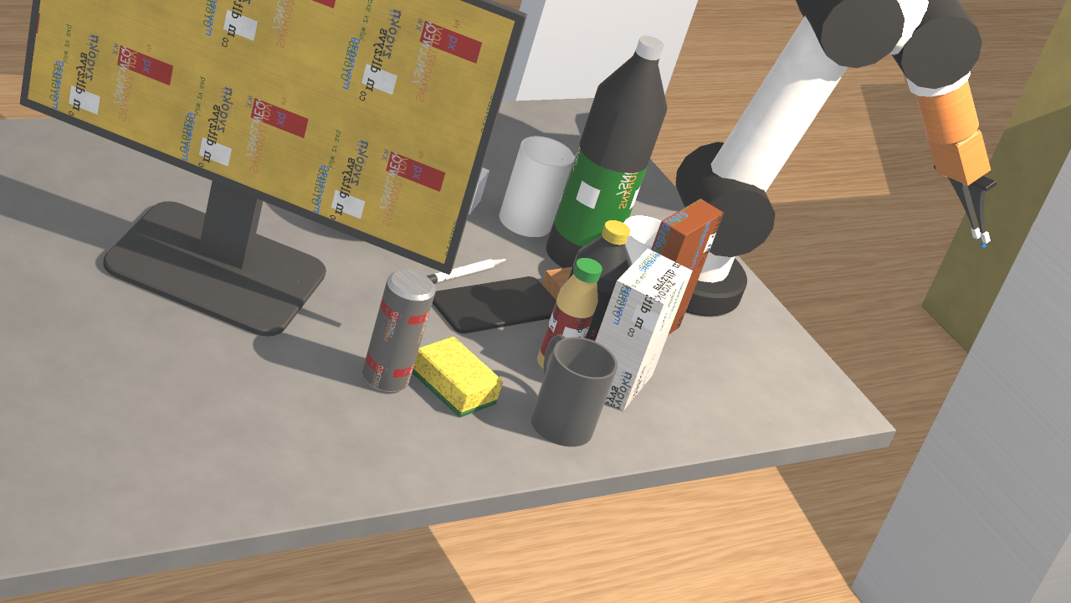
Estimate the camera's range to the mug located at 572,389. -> Around 2.00 metres.
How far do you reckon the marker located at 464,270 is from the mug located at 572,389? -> Around 0.31 metres.
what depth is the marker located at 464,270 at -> Around 2.25 metres.
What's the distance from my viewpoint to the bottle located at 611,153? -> Around 2.24 metres.
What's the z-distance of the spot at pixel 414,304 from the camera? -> Around 1.97 metres.
